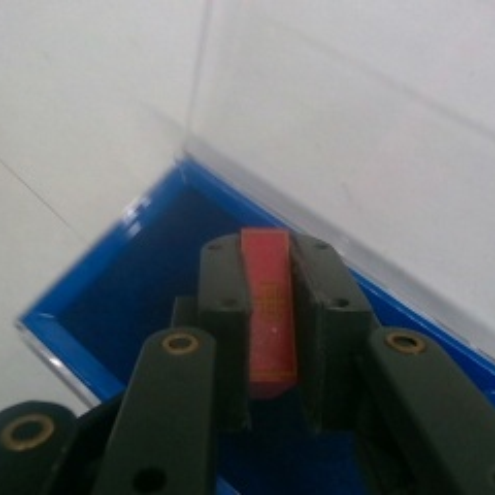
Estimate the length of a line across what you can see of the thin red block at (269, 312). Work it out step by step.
Real size ≈ 3.8 cm
Edge pixels: (264, 228), (274, 395)
Size in the image = √((274 − 264)² + (395 − 228)²) = 167 px
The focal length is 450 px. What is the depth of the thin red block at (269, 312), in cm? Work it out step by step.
Distance from the camera = focal length × real size / size in the image = 450 × 3.8 / 167 = 10.2 cm
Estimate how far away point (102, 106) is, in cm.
20.5
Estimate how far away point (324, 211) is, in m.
0.176
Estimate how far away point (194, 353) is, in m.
0.069
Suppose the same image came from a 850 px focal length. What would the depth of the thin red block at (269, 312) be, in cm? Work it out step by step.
Distance from the camera = focal length × real size / size in the image = 850 × 3.8 / 167 = 19.3 cm
